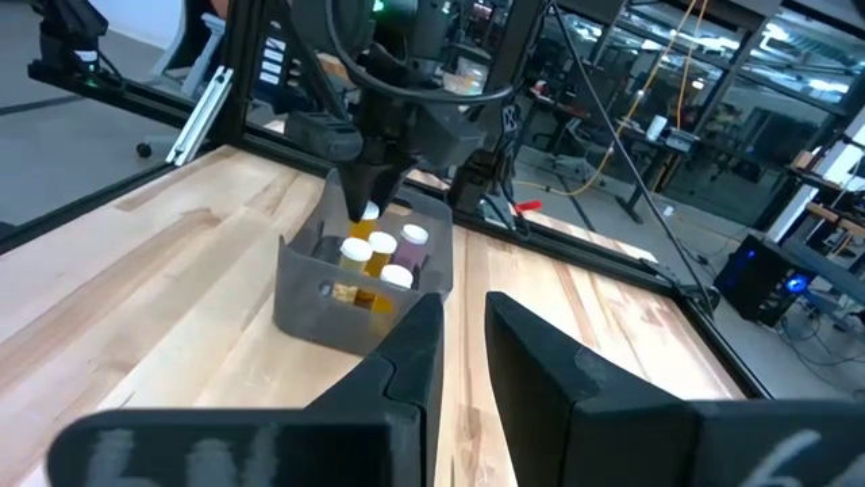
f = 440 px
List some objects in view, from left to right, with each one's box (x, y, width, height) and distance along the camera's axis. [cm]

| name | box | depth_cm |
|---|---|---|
| office chair | [137, 0, 87, 158] | 196.8 |
| gray plastic bin | [273, 170, 180, 186] | 34.1 |
| office chair | [547, 118, 60, 70] | 462.1 |
| black computer tower | [715, 235, 100, 91] | 310.3 |

